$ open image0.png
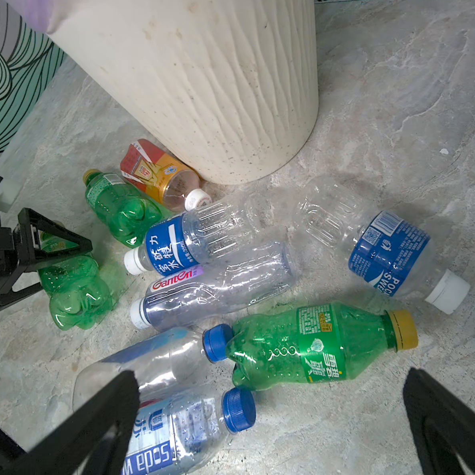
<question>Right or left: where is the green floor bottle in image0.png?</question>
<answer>right</answer>
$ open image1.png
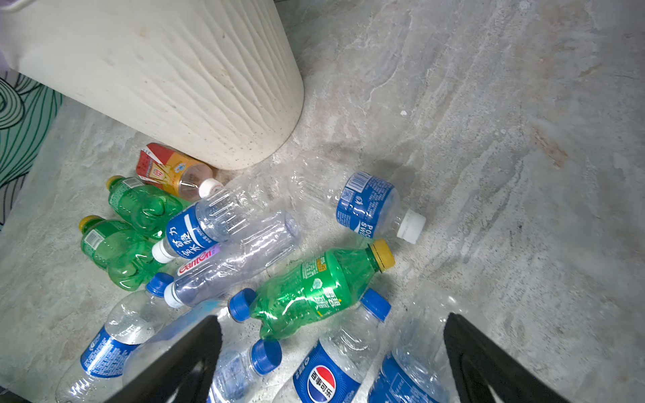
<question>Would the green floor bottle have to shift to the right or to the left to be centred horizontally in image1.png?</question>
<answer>right</answer>
